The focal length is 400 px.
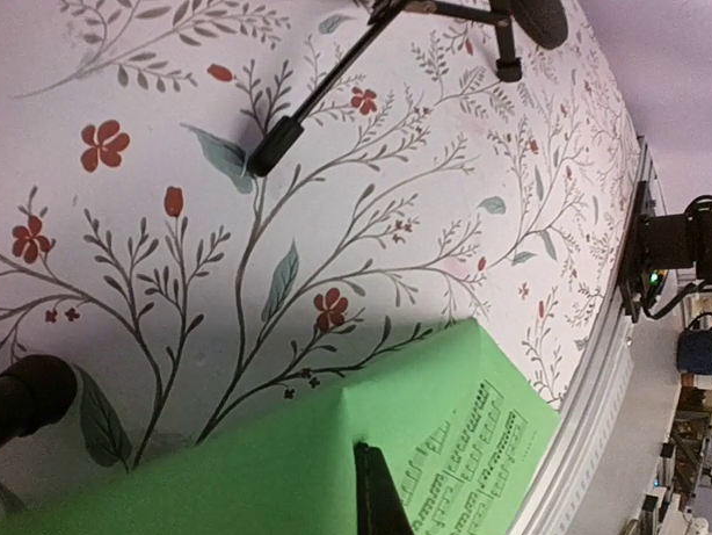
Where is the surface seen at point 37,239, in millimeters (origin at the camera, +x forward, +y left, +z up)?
(88, 91, 8)

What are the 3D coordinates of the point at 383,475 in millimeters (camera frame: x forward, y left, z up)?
(78, -6, -45)

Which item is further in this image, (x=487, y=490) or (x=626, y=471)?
(x=626, y=471)

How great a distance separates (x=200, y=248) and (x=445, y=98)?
5.73 inches

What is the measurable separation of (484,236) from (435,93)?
7.8 centimetres

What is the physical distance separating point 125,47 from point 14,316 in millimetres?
91

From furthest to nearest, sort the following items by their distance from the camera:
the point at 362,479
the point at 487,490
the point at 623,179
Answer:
the point at 623,179
the point at 487,490
the point at 362,479

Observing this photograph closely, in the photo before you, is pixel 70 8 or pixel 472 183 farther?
pixel 472 183

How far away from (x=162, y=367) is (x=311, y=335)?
0.053m

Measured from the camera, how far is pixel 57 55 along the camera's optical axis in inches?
3.48

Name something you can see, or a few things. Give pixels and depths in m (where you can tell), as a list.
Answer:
- thin tripod leg (349, 59): 0.116 m
- creased green sheet (277, 479)

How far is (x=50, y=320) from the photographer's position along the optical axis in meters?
0.089

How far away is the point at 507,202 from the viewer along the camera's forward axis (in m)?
0.214

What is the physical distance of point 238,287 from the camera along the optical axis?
124mm

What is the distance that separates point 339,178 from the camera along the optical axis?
0.149 metres

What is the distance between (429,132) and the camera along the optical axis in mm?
180

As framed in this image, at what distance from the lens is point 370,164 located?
0.158 metres

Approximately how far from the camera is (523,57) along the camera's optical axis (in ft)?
0.817
